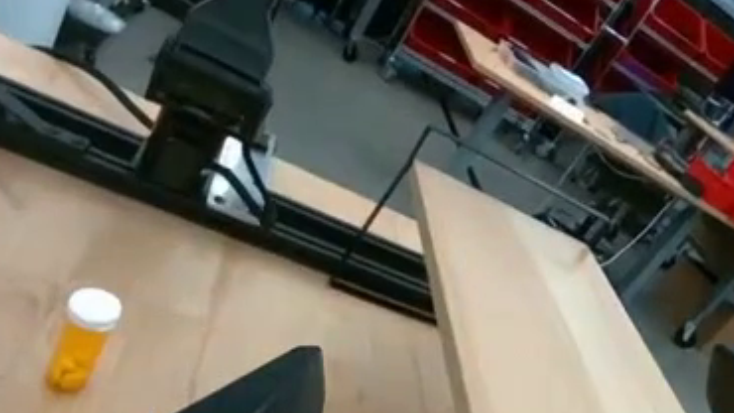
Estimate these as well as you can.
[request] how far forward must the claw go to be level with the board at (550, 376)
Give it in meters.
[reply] 0.232 meters
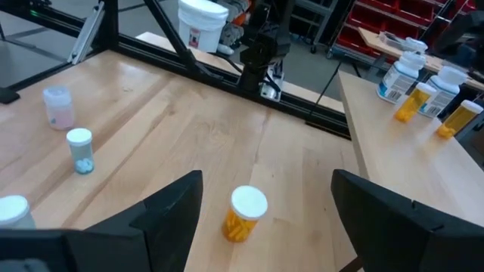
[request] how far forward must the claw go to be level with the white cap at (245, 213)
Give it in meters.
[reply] 0.132 meters
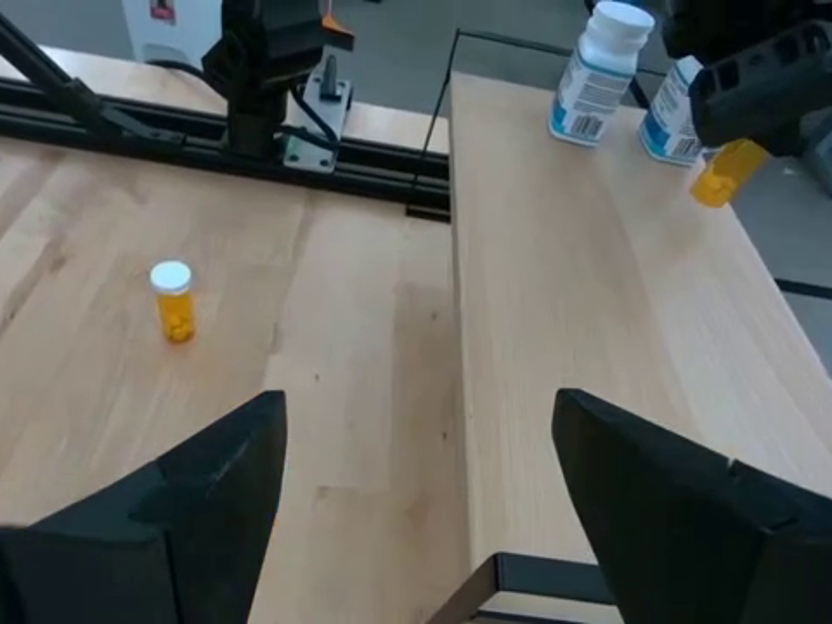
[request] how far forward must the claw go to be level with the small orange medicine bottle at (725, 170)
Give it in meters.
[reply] 0.259 meters
